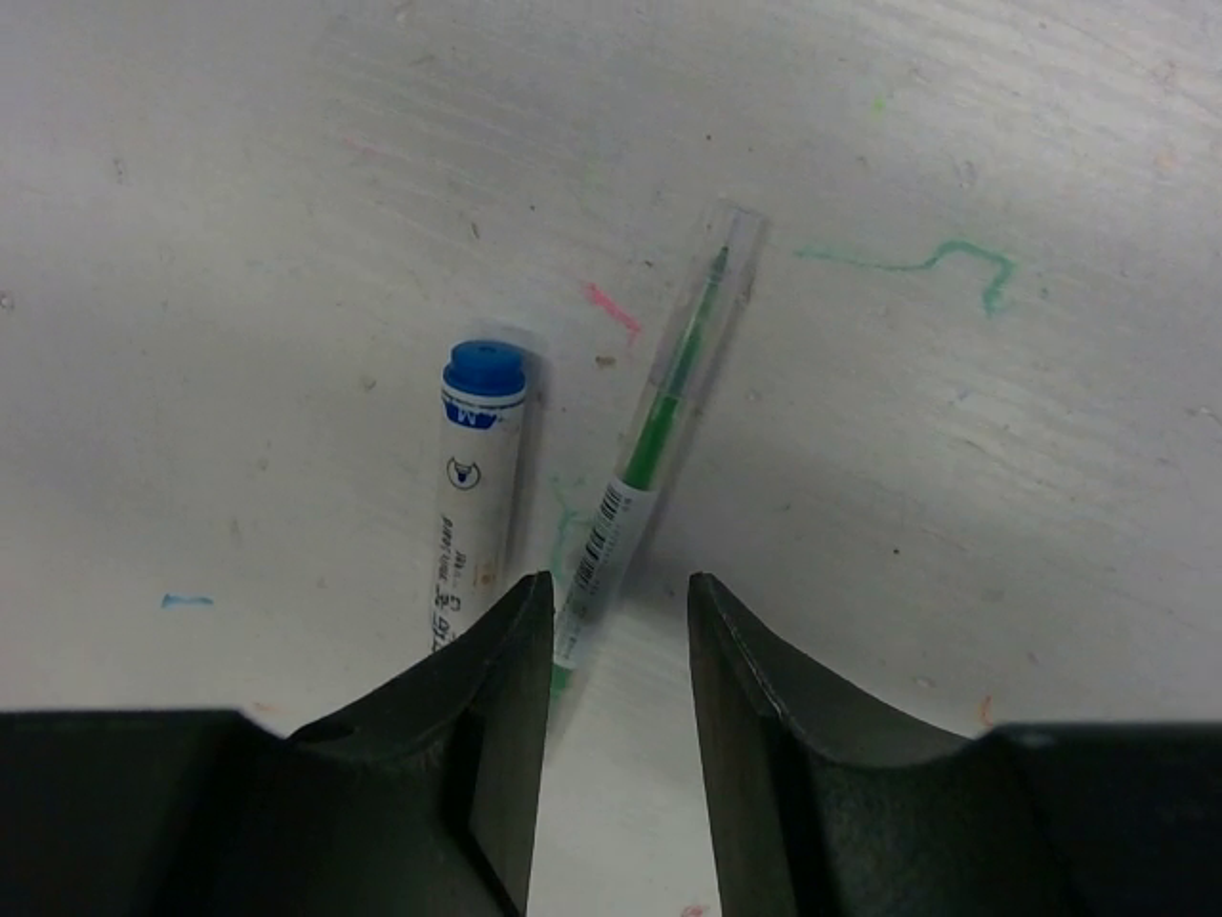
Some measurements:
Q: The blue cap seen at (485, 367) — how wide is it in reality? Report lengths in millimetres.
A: 14 millimetres
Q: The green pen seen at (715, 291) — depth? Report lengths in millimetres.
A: 131 millimetres
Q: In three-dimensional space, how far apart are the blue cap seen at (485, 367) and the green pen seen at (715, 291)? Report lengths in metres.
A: 0.04 metres
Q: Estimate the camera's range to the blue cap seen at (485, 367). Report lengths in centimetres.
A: 13 centimetres
